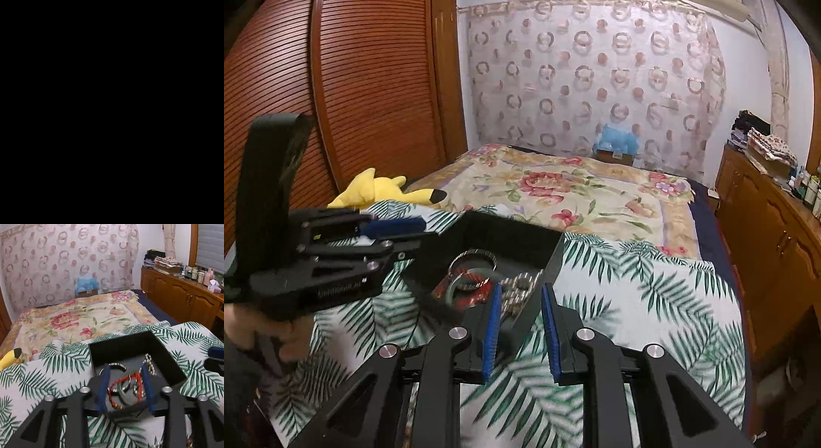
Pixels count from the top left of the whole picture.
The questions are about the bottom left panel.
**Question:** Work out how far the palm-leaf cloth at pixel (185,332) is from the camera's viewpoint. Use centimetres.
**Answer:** 31.6 cm.

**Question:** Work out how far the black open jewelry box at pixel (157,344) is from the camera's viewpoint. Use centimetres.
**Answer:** 21.7 cm.

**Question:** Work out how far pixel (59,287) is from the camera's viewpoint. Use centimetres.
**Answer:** 170.0 cm.

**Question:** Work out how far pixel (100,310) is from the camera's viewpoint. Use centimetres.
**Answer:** 106.3 cm.

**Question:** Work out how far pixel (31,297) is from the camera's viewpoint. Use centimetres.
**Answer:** 160.8 cm.

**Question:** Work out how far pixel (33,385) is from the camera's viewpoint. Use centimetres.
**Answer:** 20.7 cm.

